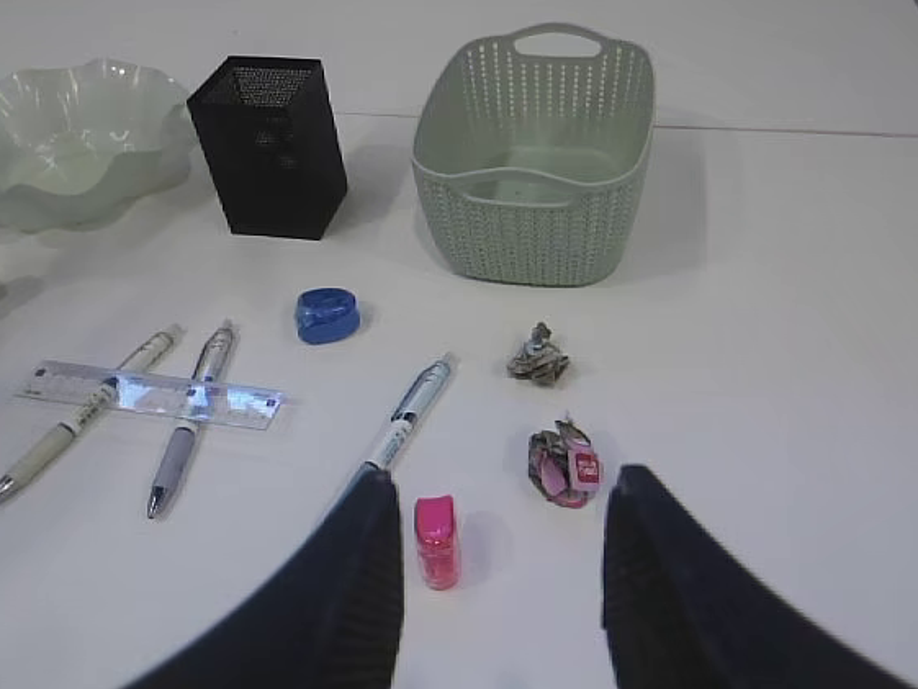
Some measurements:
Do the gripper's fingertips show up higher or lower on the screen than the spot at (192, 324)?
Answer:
lower
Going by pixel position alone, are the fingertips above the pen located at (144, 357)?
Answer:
no
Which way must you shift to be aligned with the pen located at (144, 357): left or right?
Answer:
left
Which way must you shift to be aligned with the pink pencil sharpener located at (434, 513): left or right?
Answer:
left
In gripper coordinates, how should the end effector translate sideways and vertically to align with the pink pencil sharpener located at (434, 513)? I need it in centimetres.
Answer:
left 2.6 centimetres; down 16.5 centimetres
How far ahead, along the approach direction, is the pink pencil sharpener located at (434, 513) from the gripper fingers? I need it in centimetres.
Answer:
20.8 centimetres
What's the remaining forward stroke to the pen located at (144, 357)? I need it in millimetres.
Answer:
359 millimetres
